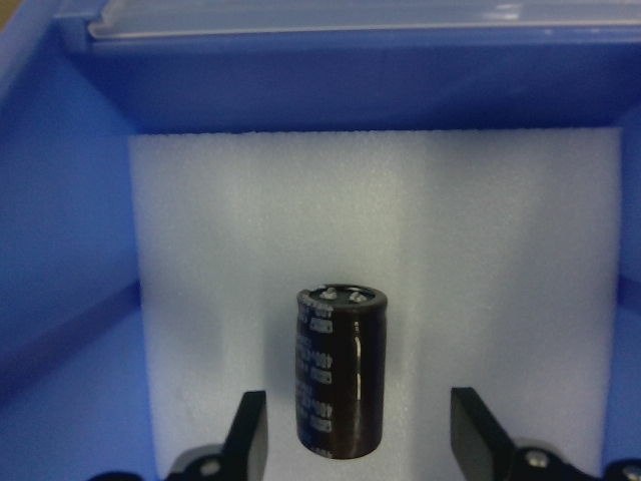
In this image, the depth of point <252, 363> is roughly 194 mm.
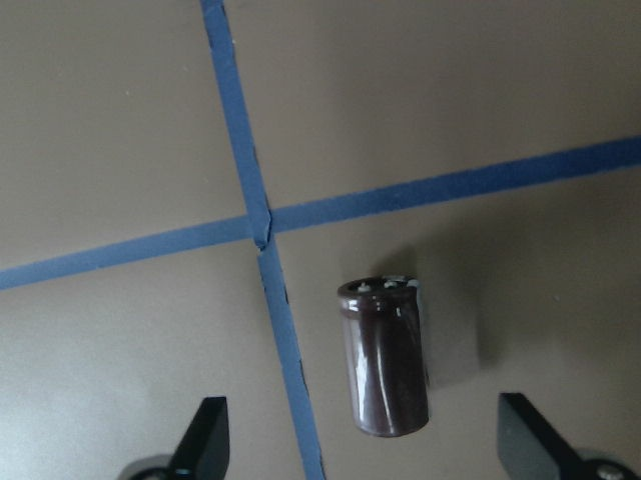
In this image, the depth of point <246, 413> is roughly 209 mm.
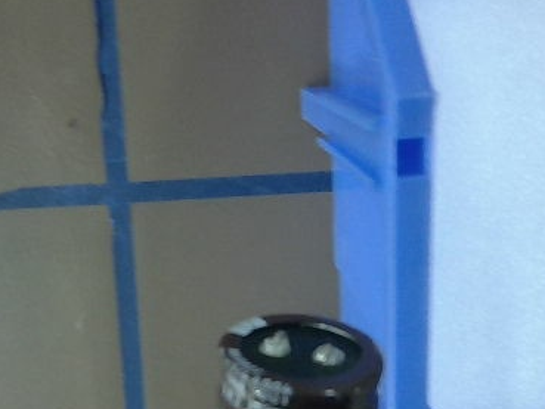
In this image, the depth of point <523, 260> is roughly 338 mm.
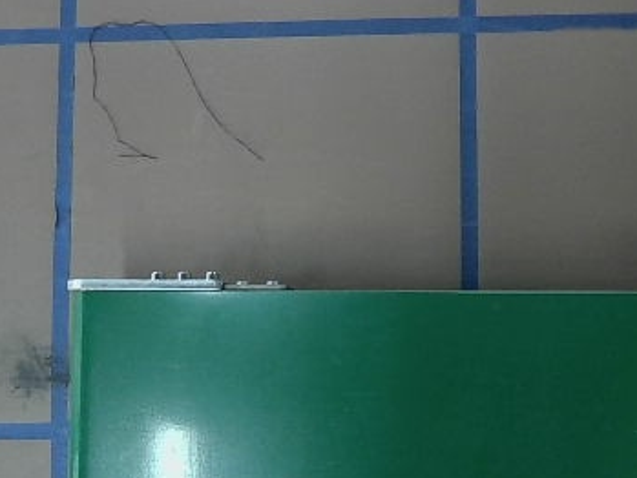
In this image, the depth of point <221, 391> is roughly 420 mm.
